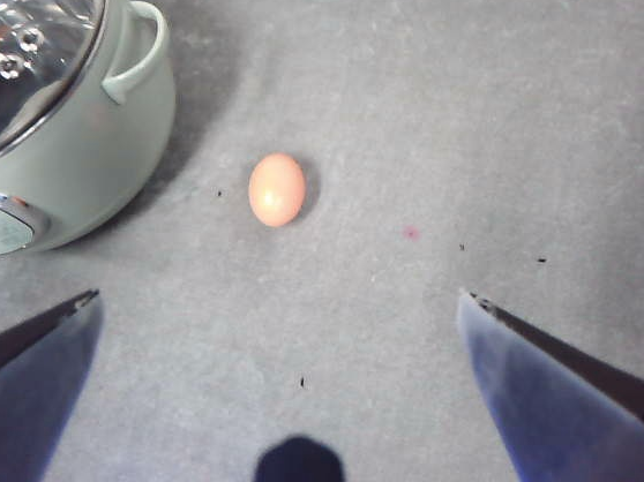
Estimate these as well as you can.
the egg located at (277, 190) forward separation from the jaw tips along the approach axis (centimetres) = 24.0
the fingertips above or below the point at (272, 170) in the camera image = below
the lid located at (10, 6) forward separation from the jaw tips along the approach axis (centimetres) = 32.4
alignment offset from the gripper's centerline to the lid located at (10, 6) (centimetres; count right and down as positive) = [-22.0, -6.9]
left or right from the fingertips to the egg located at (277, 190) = left
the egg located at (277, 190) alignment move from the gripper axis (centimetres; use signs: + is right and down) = [-1.1, 5.5]
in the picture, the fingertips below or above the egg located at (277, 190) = below
